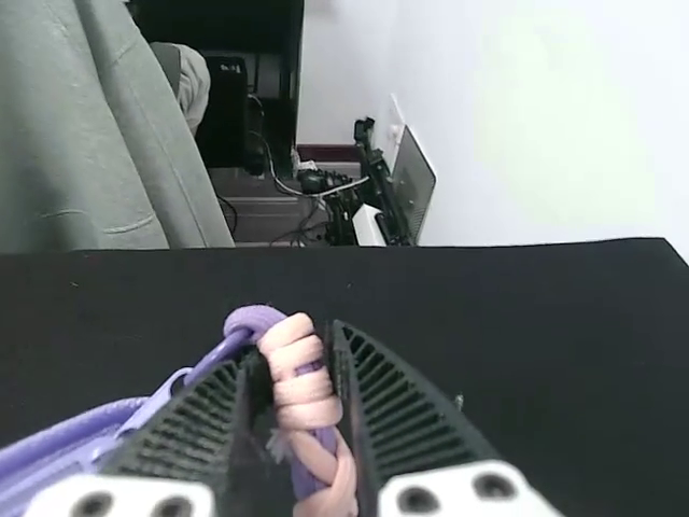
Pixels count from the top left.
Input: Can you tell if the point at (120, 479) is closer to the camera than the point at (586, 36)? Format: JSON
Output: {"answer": true}
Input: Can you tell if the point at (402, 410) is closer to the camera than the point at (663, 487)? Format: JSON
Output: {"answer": true}
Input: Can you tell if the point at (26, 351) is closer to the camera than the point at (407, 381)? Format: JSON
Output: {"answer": false}
